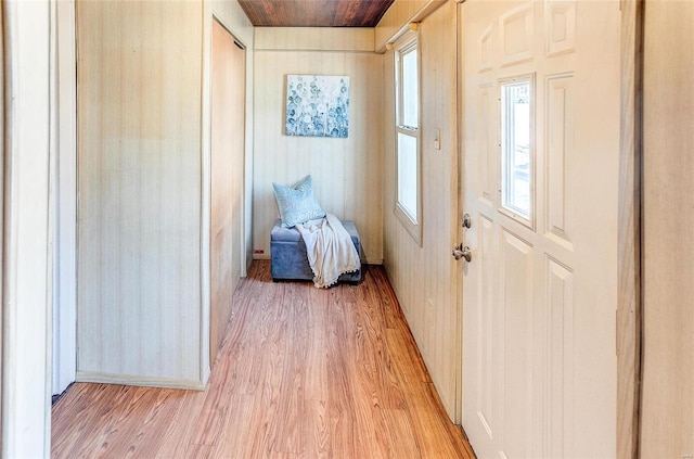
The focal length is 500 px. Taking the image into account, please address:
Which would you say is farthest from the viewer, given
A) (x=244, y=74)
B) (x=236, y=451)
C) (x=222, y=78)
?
(x=244, y=74)

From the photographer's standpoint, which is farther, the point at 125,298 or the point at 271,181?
the point at 271,181

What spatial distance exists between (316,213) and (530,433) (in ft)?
11.6

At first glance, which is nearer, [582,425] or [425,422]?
[582,425]

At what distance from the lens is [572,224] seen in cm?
126

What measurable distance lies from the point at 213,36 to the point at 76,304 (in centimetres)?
163

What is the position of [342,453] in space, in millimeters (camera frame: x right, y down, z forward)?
(-21, 954, 2145)

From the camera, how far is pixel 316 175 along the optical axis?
5125 mm

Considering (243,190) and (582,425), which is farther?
(243,190)

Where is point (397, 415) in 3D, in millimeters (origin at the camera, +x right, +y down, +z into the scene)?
(245, 901, 2439)

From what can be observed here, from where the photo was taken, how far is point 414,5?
2941 mm

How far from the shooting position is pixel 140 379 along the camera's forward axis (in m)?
2.68

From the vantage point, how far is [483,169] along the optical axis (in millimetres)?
1953

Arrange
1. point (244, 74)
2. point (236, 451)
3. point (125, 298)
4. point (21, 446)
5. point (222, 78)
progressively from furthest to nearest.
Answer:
point (244, 74) > point (222, 78) > point (125, 298) > point (236, 451) > point (21, 446)

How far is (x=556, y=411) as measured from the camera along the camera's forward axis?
1.36 m

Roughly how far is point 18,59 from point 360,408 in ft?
7.09

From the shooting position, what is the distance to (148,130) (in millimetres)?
2547

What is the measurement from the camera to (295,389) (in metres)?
2.69

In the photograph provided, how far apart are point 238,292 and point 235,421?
1.96 meters

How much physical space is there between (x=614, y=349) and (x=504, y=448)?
861 millimetres

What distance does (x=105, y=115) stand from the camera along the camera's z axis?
8.34ft

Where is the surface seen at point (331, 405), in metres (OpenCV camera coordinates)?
(-0.08, 0.88, 2.53)

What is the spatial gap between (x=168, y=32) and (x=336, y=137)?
2.70 m
